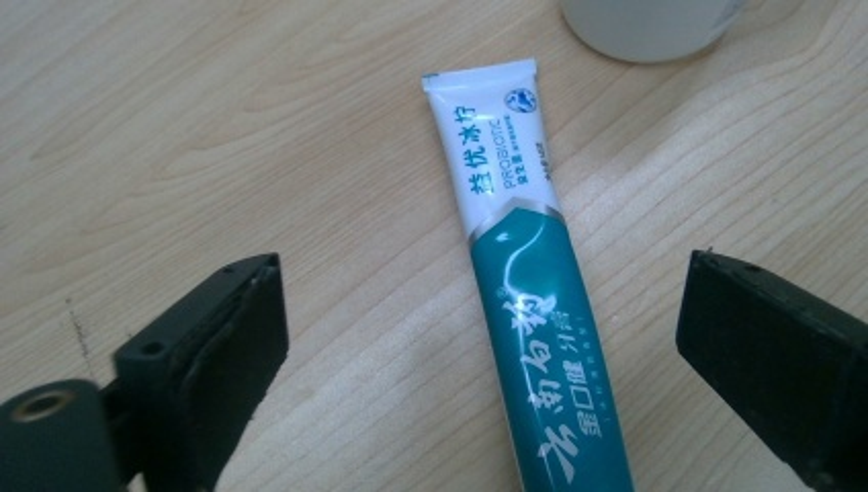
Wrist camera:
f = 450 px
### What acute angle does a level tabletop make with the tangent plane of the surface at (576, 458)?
About 7 degrees

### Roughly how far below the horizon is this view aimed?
About 72 degrees

